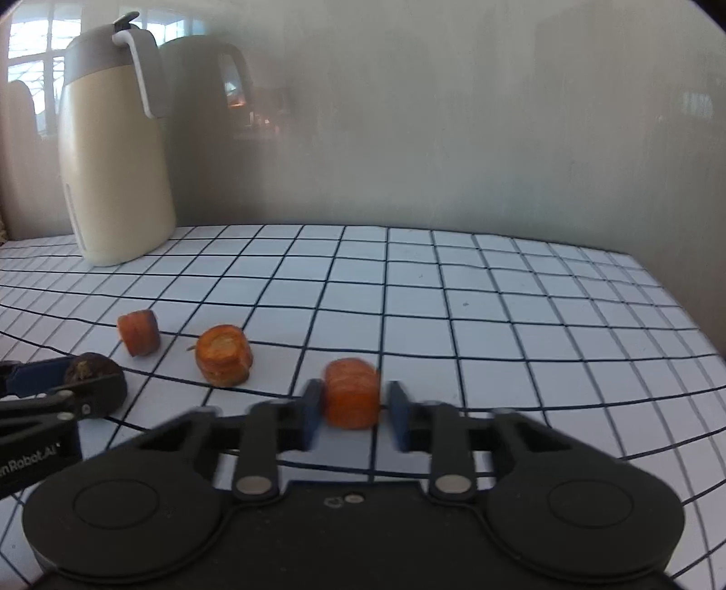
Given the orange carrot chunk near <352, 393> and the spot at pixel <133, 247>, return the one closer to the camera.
orange carrot chunk near <352, 393>

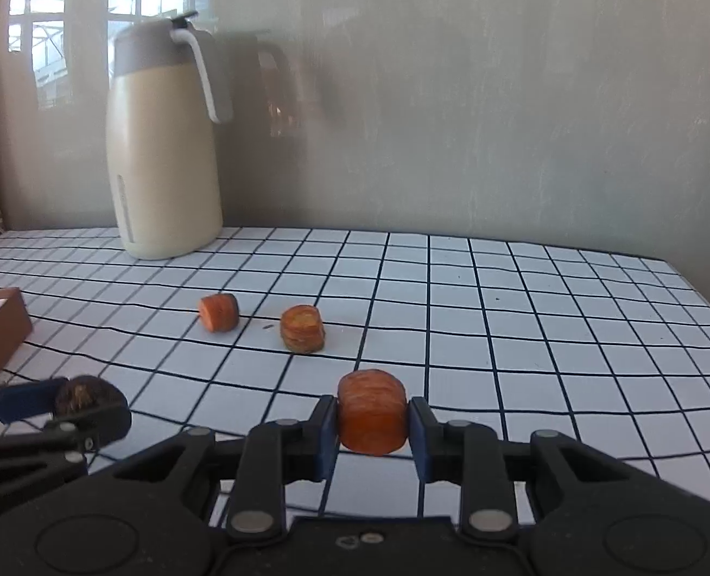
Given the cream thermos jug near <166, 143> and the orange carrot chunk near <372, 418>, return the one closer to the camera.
orange carrot chunk

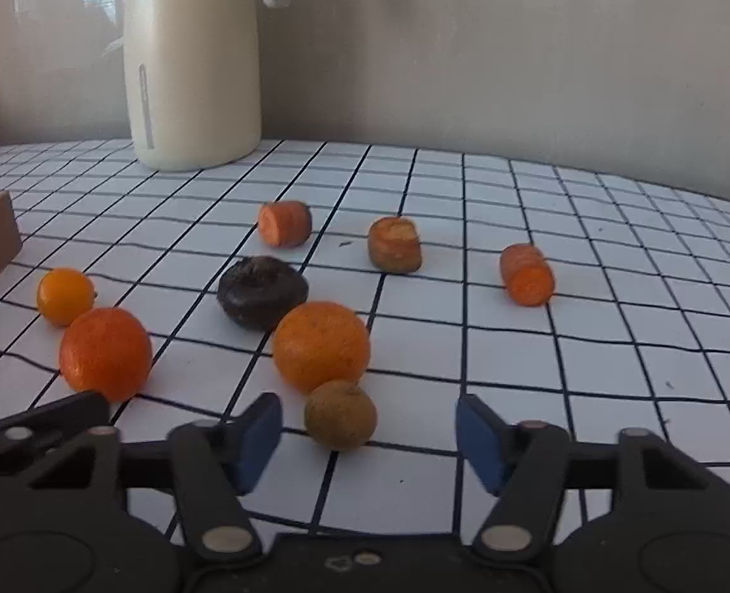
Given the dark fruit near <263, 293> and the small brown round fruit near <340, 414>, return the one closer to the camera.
small brown round fruit

